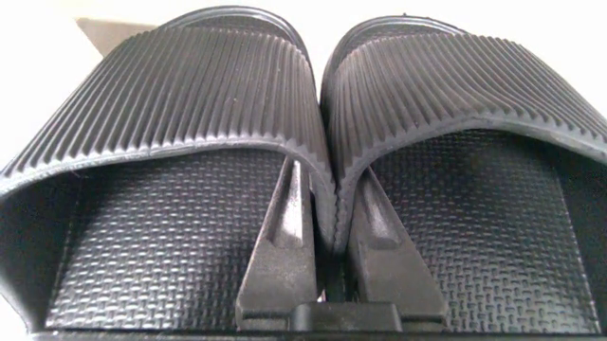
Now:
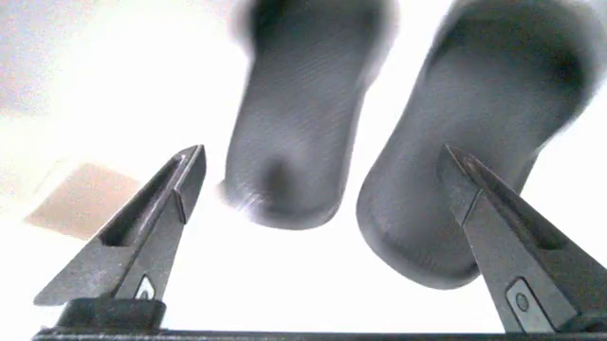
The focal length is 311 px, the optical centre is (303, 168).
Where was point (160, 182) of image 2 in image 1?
on the gripper
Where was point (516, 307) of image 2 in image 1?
on the gripper
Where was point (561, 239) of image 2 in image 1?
on the gripper
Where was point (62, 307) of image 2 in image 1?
on the gripper
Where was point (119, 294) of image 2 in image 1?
on the gripper
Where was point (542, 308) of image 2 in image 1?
on the gripper
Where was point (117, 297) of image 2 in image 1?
on the gripper
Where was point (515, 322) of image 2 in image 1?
on the gripper
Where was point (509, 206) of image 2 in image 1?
on the gripper
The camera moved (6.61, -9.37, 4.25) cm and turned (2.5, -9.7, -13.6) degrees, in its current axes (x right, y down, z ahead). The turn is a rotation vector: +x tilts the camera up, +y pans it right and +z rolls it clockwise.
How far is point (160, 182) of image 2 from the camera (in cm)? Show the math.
In image 1: it moves with the camera, so can't triangulate
Depth: about 10.2 cm
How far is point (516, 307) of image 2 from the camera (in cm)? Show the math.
In image 1: it moves with the camera, so can't triangulate
Depth: about 8.3 cm
